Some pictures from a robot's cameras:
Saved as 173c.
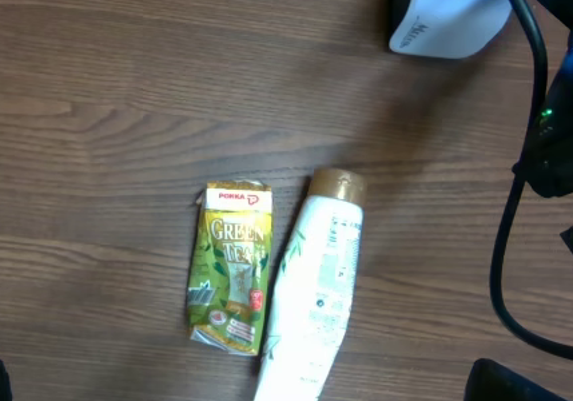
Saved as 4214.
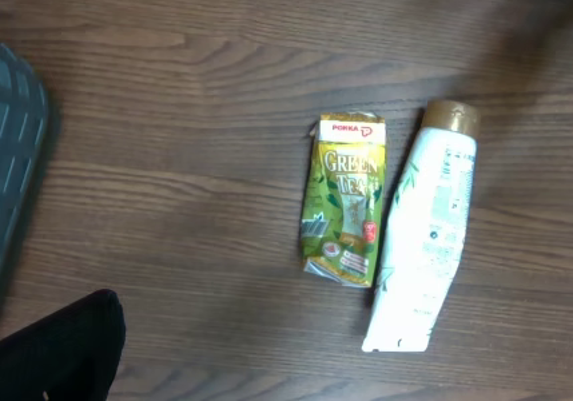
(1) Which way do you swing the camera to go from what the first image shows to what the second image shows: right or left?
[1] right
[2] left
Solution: 2
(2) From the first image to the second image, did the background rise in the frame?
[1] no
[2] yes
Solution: 2
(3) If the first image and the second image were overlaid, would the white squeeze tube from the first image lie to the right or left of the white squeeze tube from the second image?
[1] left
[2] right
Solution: 1
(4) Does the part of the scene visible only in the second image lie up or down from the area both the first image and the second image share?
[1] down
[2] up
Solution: 1
